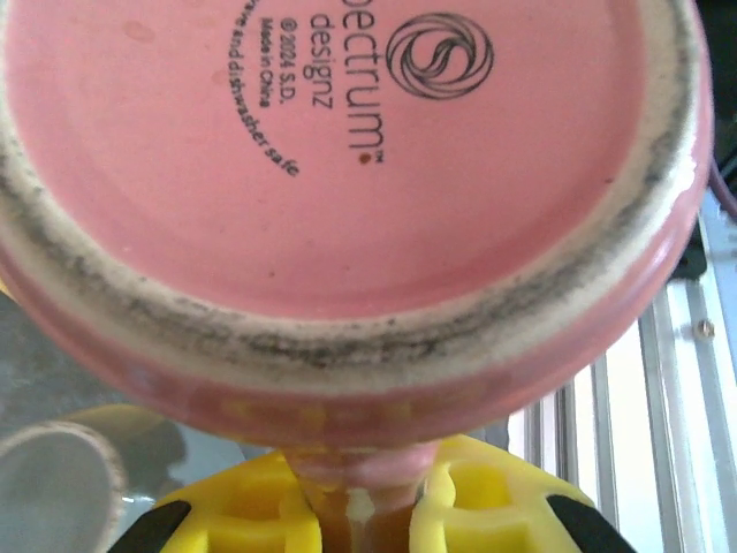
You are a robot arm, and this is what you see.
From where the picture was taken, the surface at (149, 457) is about 6 inches away.
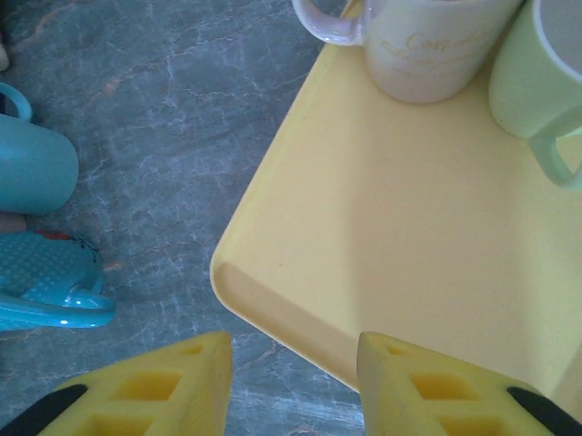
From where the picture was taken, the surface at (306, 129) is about 11 inches away.
